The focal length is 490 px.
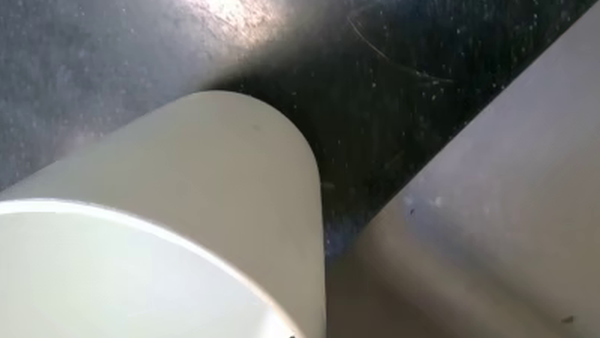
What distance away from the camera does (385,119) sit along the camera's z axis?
0.15 metres

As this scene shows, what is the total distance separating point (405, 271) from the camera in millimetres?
401

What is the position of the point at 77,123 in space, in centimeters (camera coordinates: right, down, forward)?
(-7.8, -1.6, 17.6)

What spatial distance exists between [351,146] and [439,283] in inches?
11.38

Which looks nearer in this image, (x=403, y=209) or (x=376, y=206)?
(x=376, y=206)

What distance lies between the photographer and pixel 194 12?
147mm

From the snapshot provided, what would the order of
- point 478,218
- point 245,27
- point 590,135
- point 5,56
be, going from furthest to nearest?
point 478,218
point 590,135
point 5,56
point 245,27

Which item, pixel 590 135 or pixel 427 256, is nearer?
pixel 590 135

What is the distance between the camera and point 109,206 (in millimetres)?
75

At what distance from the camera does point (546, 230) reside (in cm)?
38.1

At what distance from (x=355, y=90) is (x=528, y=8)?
5.0 cm

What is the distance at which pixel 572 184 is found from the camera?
363mm

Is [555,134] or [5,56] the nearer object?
[5,56]

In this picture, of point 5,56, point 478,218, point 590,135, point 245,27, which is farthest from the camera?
point 478,218

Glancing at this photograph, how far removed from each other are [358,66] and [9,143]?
0.13 m

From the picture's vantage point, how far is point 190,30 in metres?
0.15

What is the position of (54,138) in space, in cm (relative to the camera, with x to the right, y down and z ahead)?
(-8.8, -1.1, 18.1)

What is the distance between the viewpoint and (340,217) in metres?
0.16

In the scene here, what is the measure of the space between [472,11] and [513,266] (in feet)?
1.06

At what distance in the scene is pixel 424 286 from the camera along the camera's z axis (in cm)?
40.3

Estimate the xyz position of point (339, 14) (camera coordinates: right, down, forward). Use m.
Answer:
(0.011, -0.042, 0.136)

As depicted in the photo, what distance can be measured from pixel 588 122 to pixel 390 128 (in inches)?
10.45

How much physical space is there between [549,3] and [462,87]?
0.095 feet
